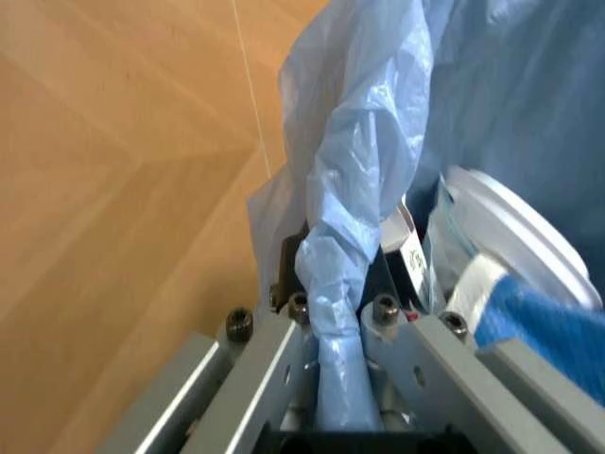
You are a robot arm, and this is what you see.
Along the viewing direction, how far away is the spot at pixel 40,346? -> Approximately 38.2 cm.
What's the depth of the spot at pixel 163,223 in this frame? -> It's roughly 47.0 cm from the lens.
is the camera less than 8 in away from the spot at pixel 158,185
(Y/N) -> N.
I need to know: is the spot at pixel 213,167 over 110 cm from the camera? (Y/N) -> N.
